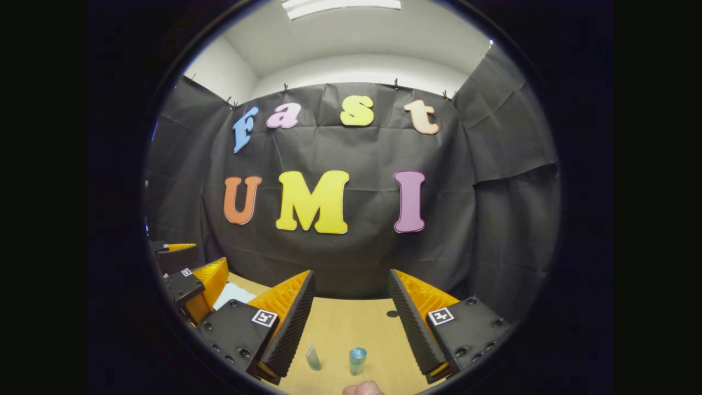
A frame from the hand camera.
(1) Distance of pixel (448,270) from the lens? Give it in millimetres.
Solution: Pixel (448,270) sits about 781 millimetres away.
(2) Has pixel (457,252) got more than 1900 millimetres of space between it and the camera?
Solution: Nope
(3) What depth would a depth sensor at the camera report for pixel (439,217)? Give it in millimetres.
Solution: 795 millimetres or so.
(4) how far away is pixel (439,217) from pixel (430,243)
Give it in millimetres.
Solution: Estimated: 151 millimetres.
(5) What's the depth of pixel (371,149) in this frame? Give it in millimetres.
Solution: It's about 816 millimetres away.
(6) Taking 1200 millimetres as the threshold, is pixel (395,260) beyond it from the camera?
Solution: Nope
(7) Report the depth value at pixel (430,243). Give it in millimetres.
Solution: That's 798 millimetres.
